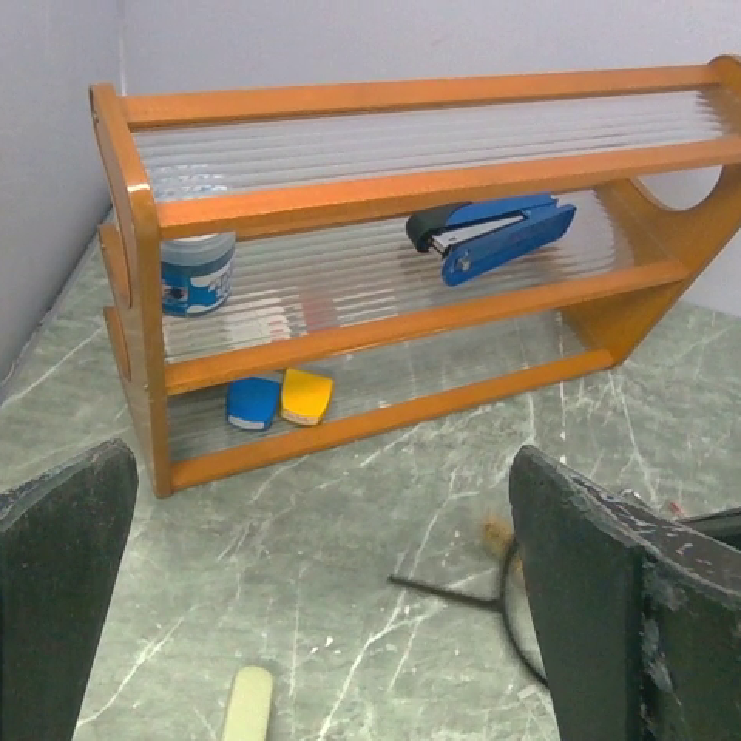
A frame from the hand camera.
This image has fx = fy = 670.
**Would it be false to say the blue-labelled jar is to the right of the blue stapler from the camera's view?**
Yes

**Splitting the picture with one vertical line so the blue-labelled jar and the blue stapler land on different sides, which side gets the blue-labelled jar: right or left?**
Left

